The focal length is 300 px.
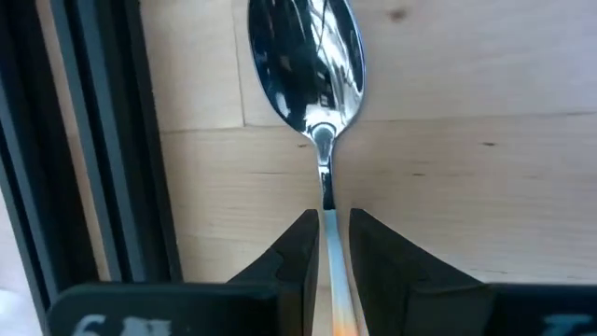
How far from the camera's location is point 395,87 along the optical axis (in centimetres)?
9.2

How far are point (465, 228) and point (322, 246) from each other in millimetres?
48

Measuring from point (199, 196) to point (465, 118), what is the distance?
0.10 meters

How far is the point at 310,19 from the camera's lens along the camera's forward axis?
9.0 cm

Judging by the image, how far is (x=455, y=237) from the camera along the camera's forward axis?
9.7 cm

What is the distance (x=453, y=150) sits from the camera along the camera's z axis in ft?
0.30

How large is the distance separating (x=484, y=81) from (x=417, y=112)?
0.064ft

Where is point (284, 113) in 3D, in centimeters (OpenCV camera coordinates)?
(-0.5, -1.9, 10.0)

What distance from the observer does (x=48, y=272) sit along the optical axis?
0.14 m

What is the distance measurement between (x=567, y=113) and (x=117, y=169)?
0.14 m

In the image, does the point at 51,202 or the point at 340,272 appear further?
the point at 51,202

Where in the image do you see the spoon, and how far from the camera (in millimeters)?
[308,56], 93 millimeters

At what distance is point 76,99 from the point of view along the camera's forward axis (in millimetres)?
107

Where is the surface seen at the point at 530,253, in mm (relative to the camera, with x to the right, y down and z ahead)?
(71, 26, 92)

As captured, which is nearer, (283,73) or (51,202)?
(283,73)

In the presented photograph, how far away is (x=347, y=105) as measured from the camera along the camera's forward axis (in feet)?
0.31

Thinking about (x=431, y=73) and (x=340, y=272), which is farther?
(x=340, y=272)

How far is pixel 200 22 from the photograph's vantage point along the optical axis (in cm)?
10.5
